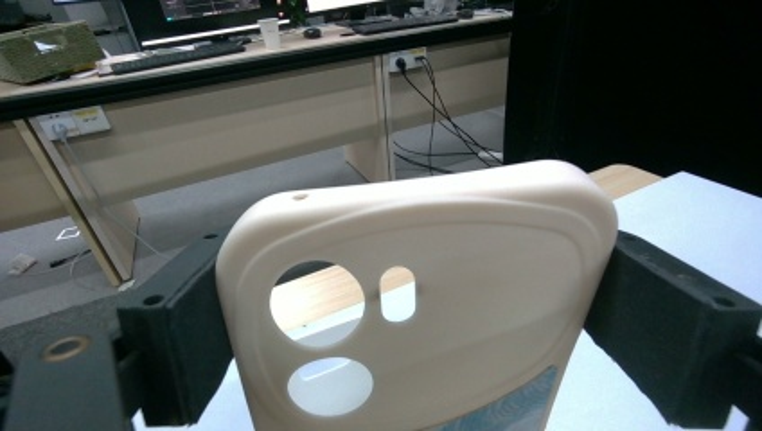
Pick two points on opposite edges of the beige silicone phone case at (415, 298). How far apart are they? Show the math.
Real span ~ 7.9 cm
Edge pixels: (224, 305), (594, 293)
Span in the image = sqrt((594 - 224)**2 + (305 - 293)**2) = 370 px
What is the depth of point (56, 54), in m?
1.286
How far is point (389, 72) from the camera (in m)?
1.600
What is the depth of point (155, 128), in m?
1.371
